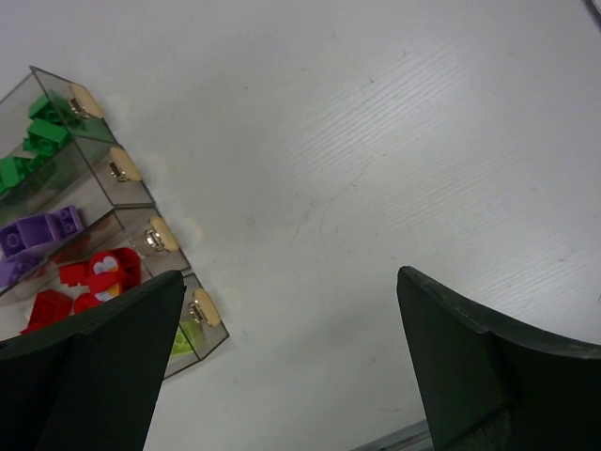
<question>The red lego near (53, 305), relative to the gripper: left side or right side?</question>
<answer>left</answer>
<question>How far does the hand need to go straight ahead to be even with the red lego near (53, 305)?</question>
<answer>12.0 cm</answer>
